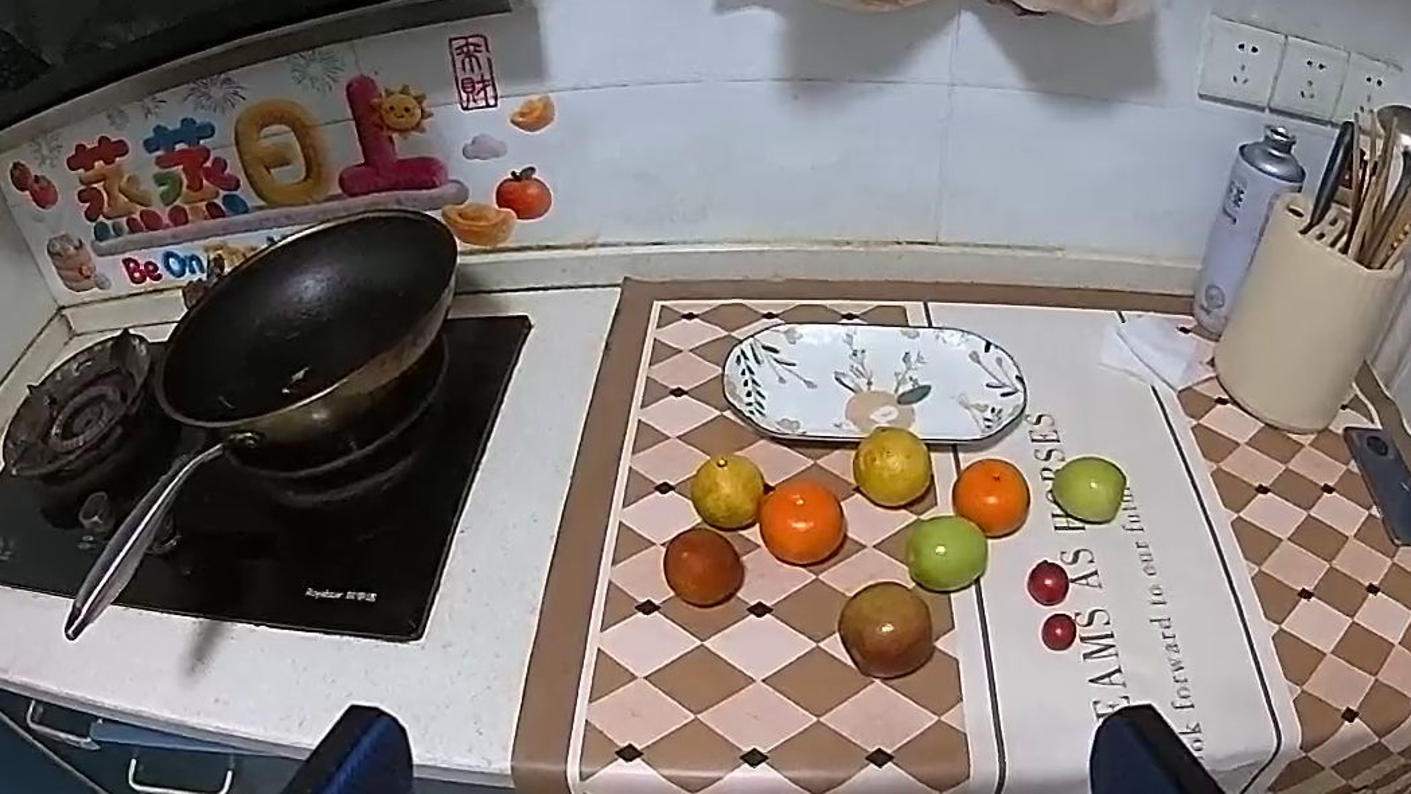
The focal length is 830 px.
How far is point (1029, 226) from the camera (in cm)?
83.8
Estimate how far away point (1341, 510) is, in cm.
64.1
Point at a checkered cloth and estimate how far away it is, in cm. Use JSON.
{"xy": [743, 742], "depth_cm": 53.2}
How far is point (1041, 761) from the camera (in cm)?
50.9
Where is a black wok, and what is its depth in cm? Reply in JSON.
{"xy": [312, 315], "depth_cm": 75.4}
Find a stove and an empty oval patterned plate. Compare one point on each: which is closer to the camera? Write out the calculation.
Stove: pixel (246, 498), depth ≈ 69.1 cm
Empty oval patterned plate: pixel (873, 381), depth ≈ 76.6 cm
Compare the depths: 69.1 < 76.6
Closer: stove
